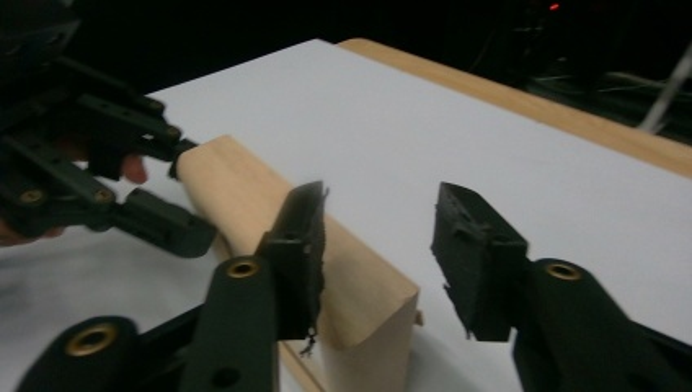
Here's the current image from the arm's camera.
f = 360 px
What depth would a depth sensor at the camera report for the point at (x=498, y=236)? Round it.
3 inches
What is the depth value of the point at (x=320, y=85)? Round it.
19 inches
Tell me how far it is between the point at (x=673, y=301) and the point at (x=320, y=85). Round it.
16 inches
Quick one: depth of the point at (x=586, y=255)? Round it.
10 inches
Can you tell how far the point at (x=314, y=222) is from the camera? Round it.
3 inches
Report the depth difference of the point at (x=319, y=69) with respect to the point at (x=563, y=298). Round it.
18 inches
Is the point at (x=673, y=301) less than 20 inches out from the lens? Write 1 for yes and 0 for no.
1
